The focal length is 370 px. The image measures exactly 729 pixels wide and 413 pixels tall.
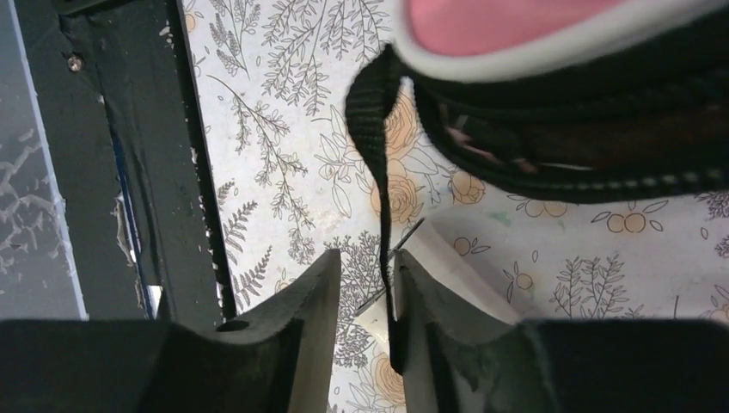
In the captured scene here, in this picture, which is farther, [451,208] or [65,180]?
[65,180]

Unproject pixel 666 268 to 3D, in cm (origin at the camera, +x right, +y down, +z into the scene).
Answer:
(14.3, 2.7, 17.6)

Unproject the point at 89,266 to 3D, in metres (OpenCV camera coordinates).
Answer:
(-0.204, 0.041, 0.270)

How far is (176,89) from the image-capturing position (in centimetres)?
23.5

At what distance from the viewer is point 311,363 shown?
0.262 feet

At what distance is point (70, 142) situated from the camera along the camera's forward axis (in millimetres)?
259

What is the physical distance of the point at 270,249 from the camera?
0.762ft

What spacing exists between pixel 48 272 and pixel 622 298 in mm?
385

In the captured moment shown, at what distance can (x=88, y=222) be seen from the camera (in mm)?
264

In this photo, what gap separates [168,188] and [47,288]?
0.142 meters

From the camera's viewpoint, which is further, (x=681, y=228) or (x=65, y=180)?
(x=65, y=180)

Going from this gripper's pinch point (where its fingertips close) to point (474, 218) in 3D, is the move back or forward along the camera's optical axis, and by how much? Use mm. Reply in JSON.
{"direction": "forward", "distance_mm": 48}

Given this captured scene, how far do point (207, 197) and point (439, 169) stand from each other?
14.9 centimetres

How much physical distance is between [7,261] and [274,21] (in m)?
0.288

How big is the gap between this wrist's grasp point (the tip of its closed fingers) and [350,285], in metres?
0.077

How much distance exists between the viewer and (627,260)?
0.180 metres

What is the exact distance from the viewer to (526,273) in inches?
7.63

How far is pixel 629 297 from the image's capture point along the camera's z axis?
0.182 m

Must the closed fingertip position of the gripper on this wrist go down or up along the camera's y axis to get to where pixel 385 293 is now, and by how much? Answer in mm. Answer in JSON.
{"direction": "down", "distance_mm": 24}

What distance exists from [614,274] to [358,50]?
175mm

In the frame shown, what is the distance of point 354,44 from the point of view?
0.202m

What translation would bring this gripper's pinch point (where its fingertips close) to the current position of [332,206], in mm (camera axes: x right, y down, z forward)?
(-20, -21, 68)

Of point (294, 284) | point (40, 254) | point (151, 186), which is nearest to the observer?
point (294, 284)

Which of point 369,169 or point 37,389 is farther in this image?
point 369,169

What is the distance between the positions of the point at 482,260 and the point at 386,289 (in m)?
0.054

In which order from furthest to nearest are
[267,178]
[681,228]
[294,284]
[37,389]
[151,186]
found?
1. [151,186]
2. [267,178]
3. [681,228]
4. [294,284]
5. [37,389]

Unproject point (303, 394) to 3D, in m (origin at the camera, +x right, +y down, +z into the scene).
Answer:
(-0.012, 0.035, 0.072)
